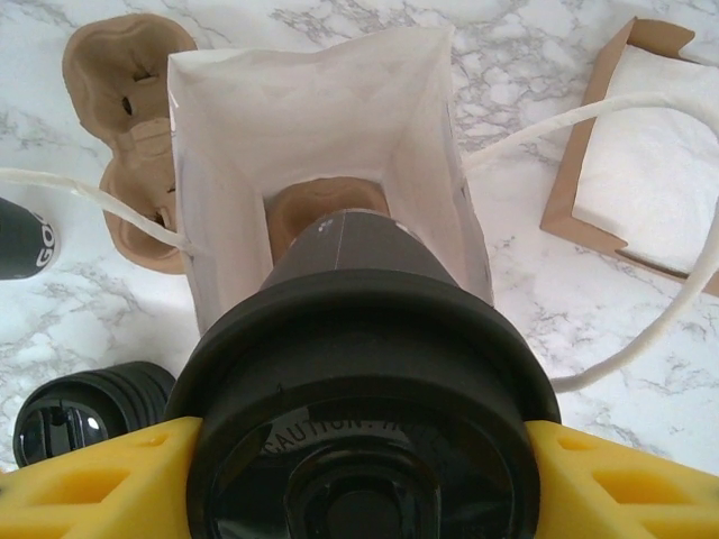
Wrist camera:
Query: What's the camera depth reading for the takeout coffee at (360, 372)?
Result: Seen from the camera, the takeout coffee at (360, 372) lies at a depth of 72mm.
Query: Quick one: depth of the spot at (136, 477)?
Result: From the lens, the spot at (136, 477) is about 67mm away.
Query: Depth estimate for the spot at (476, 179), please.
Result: In camera coordinates, the spot at (476, 179) has a depth of 446mm.
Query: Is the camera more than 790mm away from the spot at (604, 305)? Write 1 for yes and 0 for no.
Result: 0
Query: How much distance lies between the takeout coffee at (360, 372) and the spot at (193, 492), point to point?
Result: The segment joining the takeout coffee at (360, 372) and the spot at (193, 492) has a length of 39mm.
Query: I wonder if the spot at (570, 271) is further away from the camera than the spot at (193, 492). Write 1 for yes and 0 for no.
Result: 1
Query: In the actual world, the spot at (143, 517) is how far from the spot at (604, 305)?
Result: Taking depth into account, the spot at (143, 517) and the spot at (604, 305) are 466mm apart.
